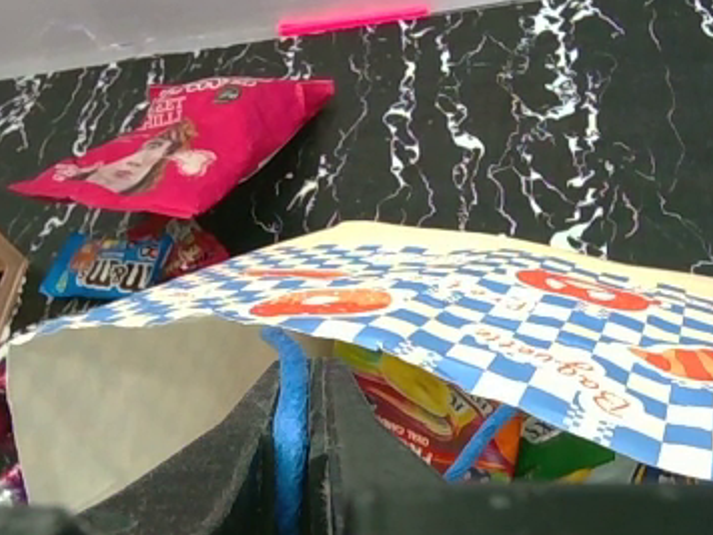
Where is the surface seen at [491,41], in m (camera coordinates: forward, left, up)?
(0.728, -0.124, 0.207)

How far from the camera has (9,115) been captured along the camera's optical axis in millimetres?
876

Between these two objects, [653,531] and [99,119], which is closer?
[653,531]

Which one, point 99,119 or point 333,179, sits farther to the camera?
point 99,119

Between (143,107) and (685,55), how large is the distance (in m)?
0.518

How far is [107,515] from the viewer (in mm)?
76

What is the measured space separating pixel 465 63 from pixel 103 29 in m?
0.420

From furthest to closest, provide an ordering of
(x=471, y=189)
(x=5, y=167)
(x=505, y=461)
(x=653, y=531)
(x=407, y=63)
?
(x=5, y=167)
(x=407, y=63)
(x=471, y=189)
(x=505, y=461)
(x=653, y=531)

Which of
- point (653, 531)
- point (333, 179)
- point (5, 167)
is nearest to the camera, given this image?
point (653, 531)

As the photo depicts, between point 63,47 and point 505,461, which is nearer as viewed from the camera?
point 505,461

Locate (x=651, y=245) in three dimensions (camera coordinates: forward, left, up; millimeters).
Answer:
(558, -208, 15)

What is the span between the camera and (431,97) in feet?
2.319

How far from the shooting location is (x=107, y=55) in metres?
0.886

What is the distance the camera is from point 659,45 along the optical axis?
2.190 ft

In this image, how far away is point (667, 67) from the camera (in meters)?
0.652

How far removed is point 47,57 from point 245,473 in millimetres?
930

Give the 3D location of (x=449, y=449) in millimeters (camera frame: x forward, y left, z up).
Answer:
(450, -53, -105)

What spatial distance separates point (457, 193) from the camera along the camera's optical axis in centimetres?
63.5

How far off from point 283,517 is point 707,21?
2.242 ft

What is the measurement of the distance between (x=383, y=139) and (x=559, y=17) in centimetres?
20.1

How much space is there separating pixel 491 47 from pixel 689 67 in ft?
0.564

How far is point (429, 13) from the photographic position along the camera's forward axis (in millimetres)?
777

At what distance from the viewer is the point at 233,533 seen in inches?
2.91
